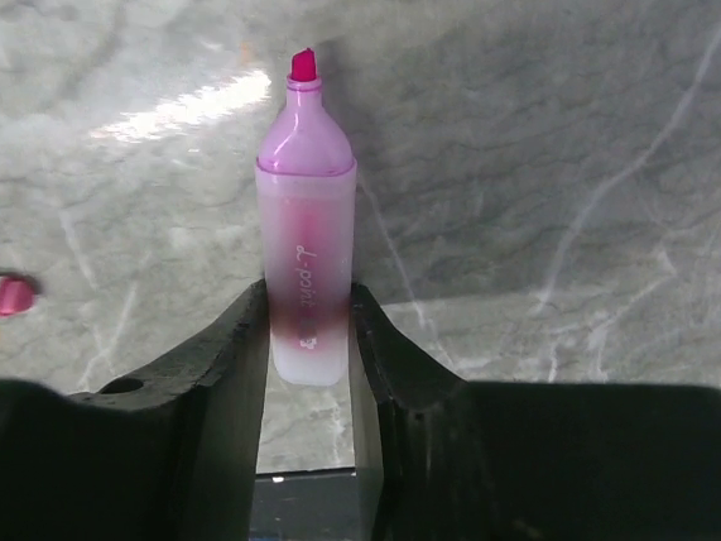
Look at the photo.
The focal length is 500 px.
> How much distance separates the camera from the thick lilac-pink highlighter seen at <307, 162> in m? Answer in a sentence.
The thick lilac-pink highlighter seen at <307, 162> is at a depth of 0.109 meters.
> Looking at the thick lilac-pink highlighter seen at <307, 162>, how wide is it in m? Answer in a sentence.
A gripper closing on the thick lilac-pink highlighter seen at <307, 162> needs an opening of about 0.023 meters.
